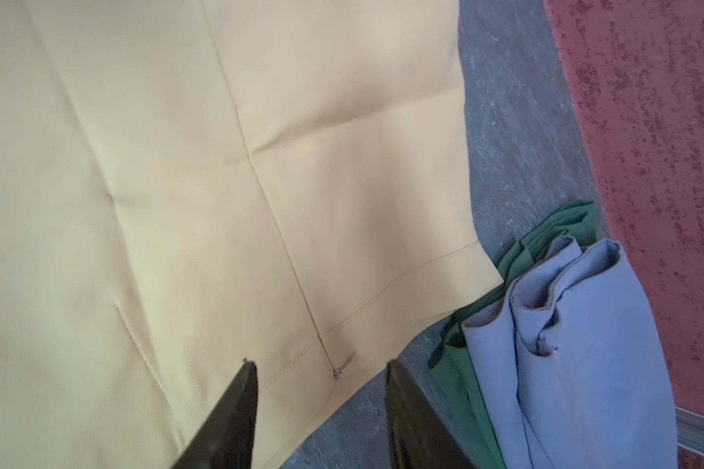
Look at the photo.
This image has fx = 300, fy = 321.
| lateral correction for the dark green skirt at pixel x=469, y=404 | right |
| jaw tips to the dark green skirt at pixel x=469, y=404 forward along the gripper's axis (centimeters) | 9.4 |
